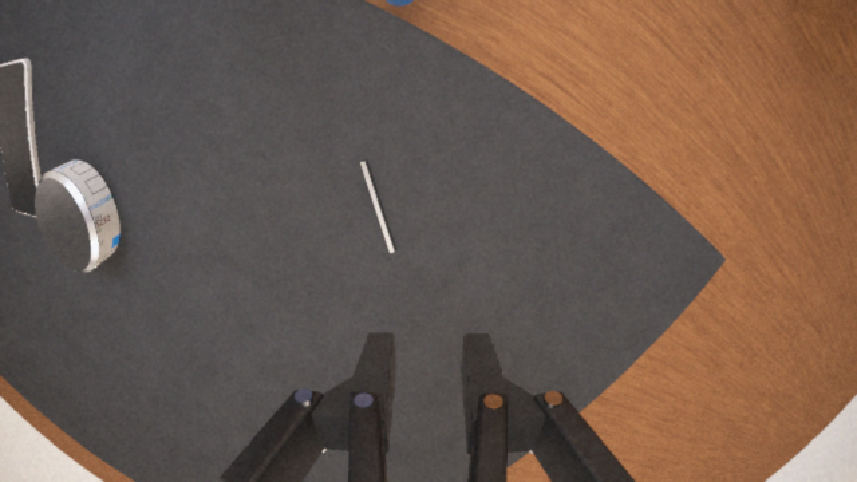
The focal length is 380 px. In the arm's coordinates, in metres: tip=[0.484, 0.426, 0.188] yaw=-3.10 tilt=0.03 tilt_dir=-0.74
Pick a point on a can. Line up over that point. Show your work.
Can: at (78, 216)
Where the gripper would land: (433, 212)
Offset right in the image ≈ -0.247 m
Offset up in the image ≈ 0.012 m
Image right, in the arm's axes = (cos(yaw), sin(yaw)) = (cos(-3.10), sin(-3.10)) = (-0.999, -0.042)
Image up, in the arm's axes = (-sin(yaw), cos(yaw)) = (0.042, -0.999)
Move = offset right · image right + offset up · image up = -0.247 · (-0.999, -0.042) + 0.012 · (0.042, -0.999) = (0.247, -0.002) m
New position = tip + move = (0.484, 0.426) + (0.247, -0.002) = (0.731, 0.424) m
Length of the move = √(0.247² + (-0.002)²) = 0.247 m
Lined up already (within 0.02 m)? 0.247 ≥ 0.02, so no
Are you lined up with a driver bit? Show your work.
Driver bit: at (378, 205)
Where the gripper would land: (433, 212)
Offset right in the image ≈ -0.031 m
Offset up in the image ≈ 0.005 m
Image right, in the arm's axes = (cos(yaw), sin(yaw)) = (cos(-3.10), sin(-3.10)) = (-0.999, -0.042)
Image up, in the arm's axes = (-sin(yaw), cos(yaw)) = (0.042, -0.999)
Move = offset right · image right + offset up · image up = -0.031 · (-0.999, -0.042) + 0.005 · (0.042, -0.999) = (0.031, -0.004) m
New position = tip + move = (0.484, 0.426) + (0.031, -0.004) = (0.515, 0.422) m
Length of the move = √(0.031² + (-0.004)²) = 0.031 m
Lined up (within 0.02 m)? 0.031 ≥ 0.02, so no
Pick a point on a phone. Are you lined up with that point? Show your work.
Phone: at (20, 137)
Where the gripper would land: (433, 212)
Offset right in the image ≈ -0.357 m
Offset up in the image ≈ 0.078 m
Image right, in the arm's axes = (cos(yaw), sin(yaw)) = (cos(-3.10), sin(-3.10)) = (-0.999, -0.042)
Image up, in the arm's axes = (-sin(yaw), cos(yaw)) = (0.042, -0.999)
Move = offset right · image right + offset up · image up = -0.357 · (-0.999, -0.042) + 0.078 · (0.042, -0.999) = (0.360, -0.063) m
New position = tip + move = (0.484, 0.426) + (0.360, -0.063) = (0.844, 0.363) m
Length of the move = √(0.360² + (-0.063)²) = 0.365 m
Lined up (within 0.02 m)? 0.365 ≥ 0.02, so no
